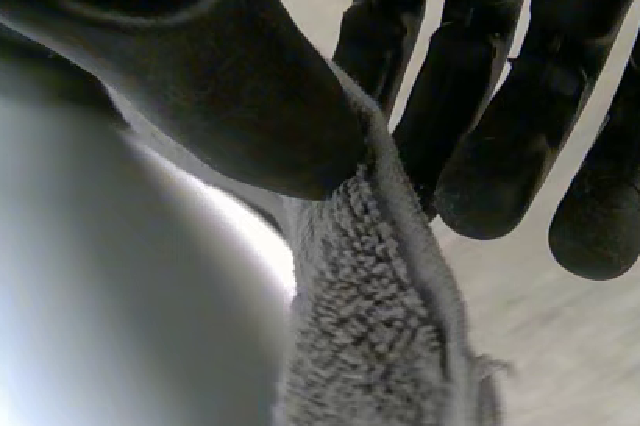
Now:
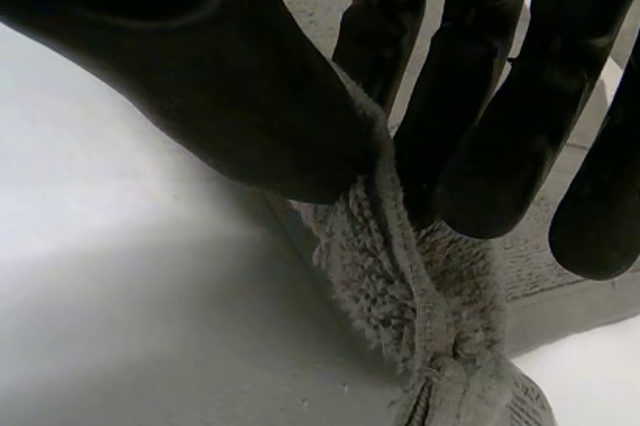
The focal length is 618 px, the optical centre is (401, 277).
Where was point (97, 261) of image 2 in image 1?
out of view
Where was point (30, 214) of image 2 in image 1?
out of view
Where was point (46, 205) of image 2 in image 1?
out of view
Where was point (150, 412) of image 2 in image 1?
out of view
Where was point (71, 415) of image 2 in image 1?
out of view
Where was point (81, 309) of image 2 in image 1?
out of view
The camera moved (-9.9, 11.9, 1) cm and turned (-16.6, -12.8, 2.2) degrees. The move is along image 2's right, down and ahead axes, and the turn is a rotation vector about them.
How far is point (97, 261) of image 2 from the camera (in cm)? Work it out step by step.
In image 1: out of view, so can't triangulate
Depth ≈ 14.0 cm
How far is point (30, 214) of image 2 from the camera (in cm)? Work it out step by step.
In image 1: out of view, so can't triangulate
Depth ≈ 13.8 cm
